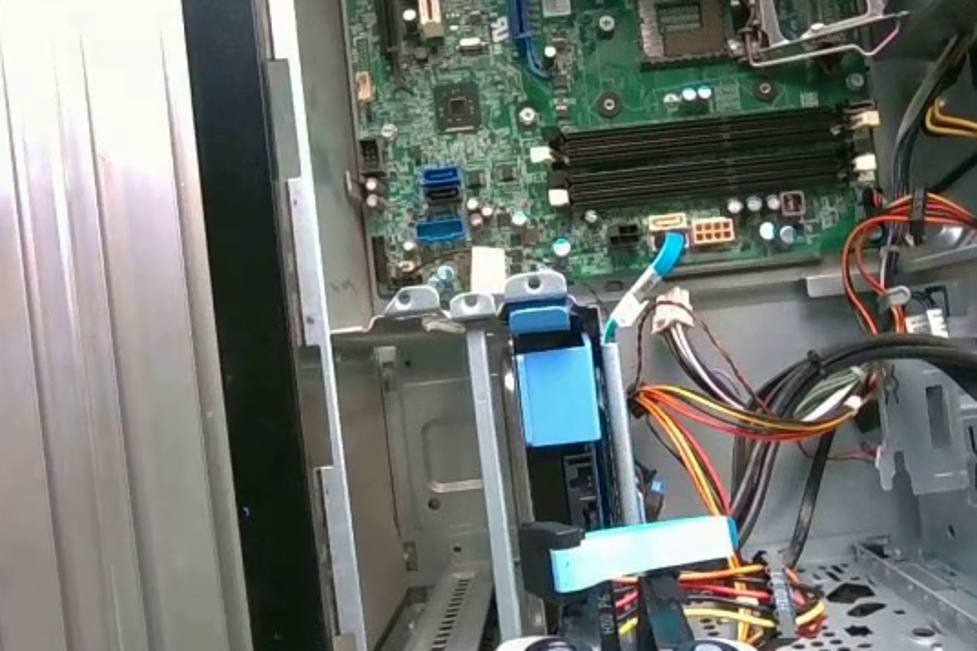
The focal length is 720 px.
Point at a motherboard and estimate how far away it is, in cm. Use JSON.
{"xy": [565, 103], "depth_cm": 34.5}
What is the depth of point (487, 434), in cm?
20.4
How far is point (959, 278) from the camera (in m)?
0.293
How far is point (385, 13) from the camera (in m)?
0.336
